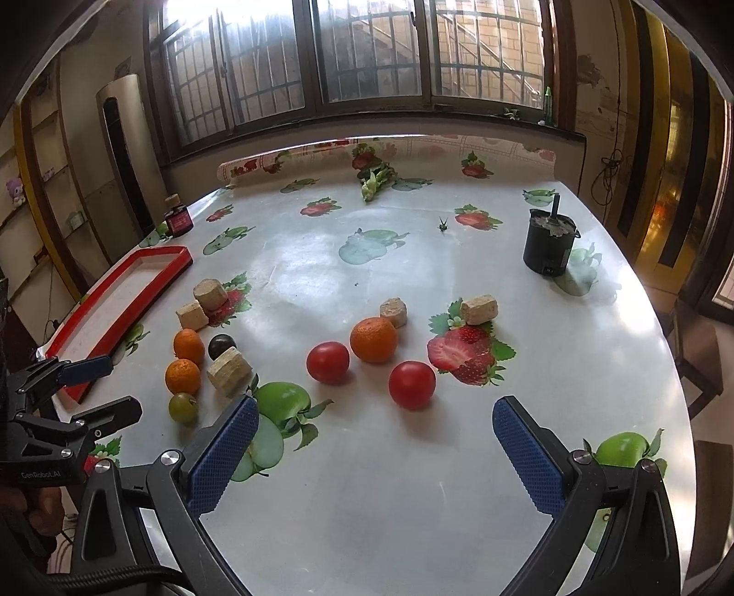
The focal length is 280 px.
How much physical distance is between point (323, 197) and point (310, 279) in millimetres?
280

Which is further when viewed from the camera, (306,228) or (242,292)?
(306,228)

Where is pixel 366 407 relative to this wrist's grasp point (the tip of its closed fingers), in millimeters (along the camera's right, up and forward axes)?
(-7, -30, 67)

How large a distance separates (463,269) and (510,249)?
87mm

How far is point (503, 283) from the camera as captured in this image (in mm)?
282

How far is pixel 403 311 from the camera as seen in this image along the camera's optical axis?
0.239 metres

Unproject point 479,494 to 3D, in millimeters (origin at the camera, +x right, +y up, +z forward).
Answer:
(65, -111, 141)

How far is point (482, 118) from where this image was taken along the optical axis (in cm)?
98.7

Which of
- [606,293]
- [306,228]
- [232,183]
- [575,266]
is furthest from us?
[232,183]

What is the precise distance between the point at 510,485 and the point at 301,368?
0.182 metres

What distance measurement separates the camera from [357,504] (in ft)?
0.480

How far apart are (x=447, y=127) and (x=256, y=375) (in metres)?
1.340

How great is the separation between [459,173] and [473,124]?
76.7cm

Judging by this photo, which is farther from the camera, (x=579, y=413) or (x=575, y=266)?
(x=575, y=266)

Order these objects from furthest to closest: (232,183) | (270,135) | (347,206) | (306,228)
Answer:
(270,135), (232,183), (347,206), (306,228)

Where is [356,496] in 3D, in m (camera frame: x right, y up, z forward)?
(-0.011, -0.113, 0.150)

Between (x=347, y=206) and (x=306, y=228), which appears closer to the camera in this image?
(x=306, y=228)

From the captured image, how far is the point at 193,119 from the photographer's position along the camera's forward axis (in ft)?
4.879

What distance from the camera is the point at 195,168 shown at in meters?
1.548

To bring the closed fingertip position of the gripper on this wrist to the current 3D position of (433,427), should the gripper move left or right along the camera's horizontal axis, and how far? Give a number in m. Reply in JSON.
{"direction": "right", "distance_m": 0.039}

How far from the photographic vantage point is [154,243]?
1.601ft

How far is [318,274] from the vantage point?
1.050 ft

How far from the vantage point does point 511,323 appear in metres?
0.240

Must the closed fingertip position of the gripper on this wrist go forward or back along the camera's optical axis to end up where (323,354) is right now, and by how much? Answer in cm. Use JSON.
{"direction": "forward", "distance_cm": 7.4}

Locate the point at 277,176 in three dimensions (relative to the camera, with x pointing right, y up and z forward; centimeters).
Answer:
(-26.3, 37.7, 66.7)

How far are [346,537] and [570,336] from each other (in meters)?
0.247

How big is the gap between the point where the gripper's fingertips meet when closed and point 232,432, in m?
0.069
